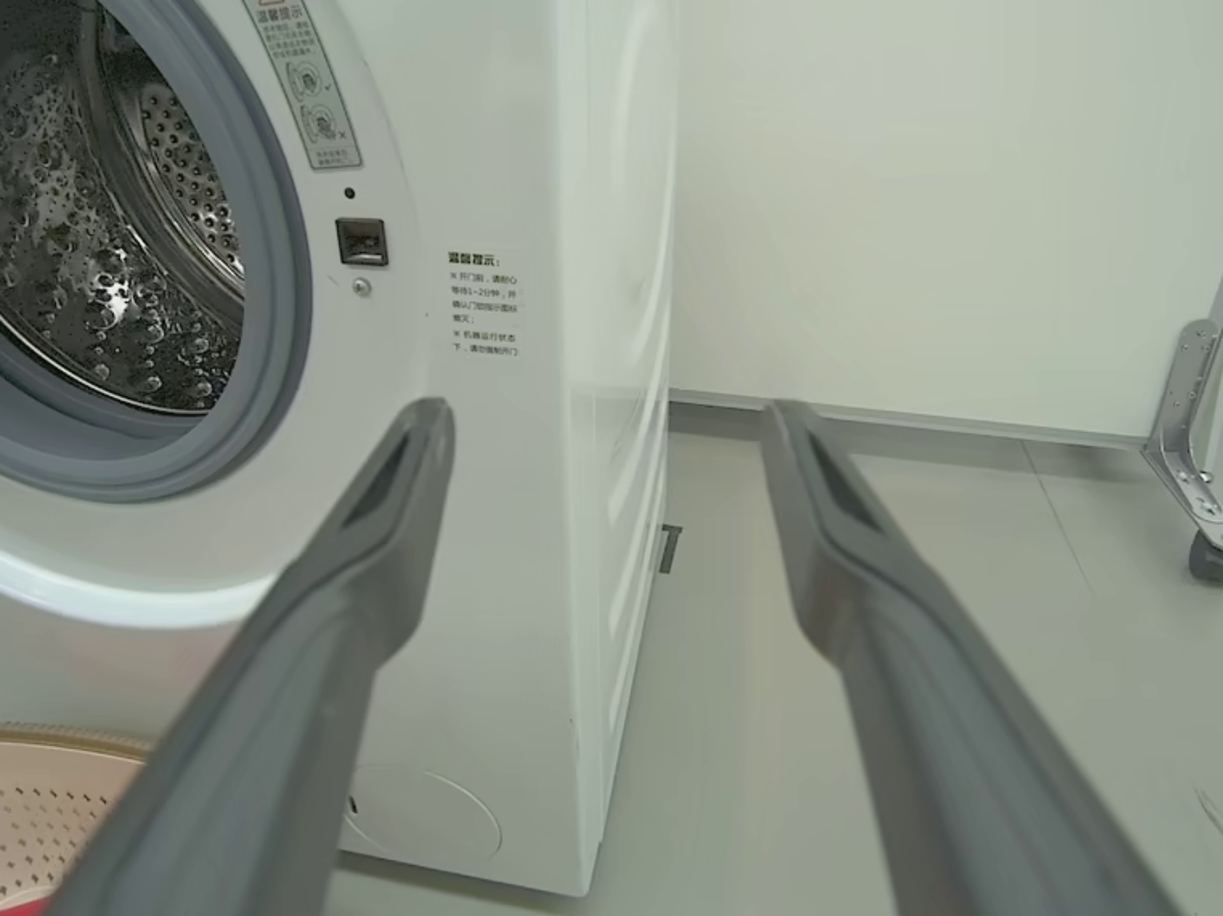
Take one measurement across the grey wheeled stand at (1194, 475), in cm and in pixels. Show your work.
Actual size ~ 25.1 cm
Edges: (1176, 353), (1210, 583)
Size in the image = sqrt((1210 - 1176)**2 + (583 - 353)**2) = 232 px
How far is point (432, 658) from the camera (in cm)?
42.3
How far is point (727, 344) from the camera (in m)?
0.99
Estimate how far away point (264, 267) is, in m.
0.35
